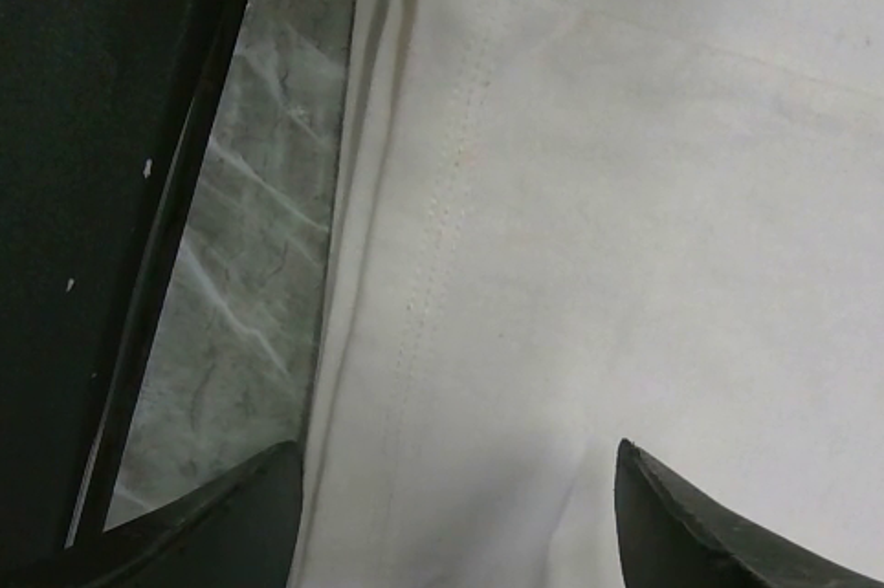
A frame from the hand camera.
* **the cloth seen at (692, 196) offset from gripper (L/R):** Right by 5 cm
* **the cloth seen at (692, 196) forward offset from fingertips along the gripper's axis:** 5 cm
